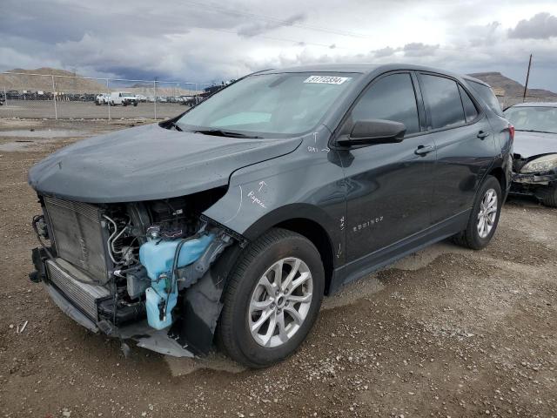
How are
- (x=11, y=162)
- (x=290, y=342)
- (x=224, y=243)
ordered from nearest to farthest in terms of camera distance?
(x=224, y=243)
(x=290, y=342)
(x=11, y=162)

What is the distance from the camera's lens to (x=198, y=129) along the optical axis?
3.44m

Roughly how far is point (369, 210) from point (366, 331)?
0.89 m

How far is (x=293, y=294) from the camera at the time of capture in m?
2.90

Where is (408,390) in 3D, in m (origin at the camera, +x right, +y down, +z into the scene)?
(0.78, 1.08, 2.64)

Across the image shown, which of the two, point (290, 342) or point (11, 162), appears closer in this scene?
point (290, 342)

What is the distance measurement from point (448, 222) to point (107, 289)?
314 centimetres

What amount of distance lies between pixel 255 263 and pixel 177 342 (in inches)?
24.9

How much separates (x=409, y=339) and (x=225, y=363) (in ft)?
4.33

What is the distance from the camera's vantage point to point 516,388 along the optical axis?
8.84 ft

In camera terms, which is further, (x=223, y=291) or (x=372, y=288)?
(x=372, y=288)

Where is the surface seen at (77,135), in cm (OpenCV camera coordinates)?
(-671, -245, 1470)

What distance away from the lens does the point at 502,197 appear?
5141 millimetres

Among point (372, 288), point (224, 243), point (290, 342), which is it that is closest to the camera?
point (224, 243)

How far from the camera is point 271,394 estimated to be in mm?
2570

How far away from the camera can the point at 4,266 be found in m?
4.13

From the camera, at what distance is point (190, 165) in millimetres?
2459

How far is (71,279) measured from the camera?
2.71 m

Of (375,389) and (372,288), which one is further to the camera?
(372,288)

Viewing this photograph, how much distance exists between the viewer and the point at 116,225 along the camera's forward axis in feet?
7.94

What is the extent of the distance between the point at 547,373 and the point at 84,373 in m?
2.93

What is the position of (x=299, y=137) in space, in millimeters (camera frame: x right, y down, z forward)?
(139, -468, 2879)

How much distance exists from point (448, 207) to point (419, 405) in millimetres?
2124
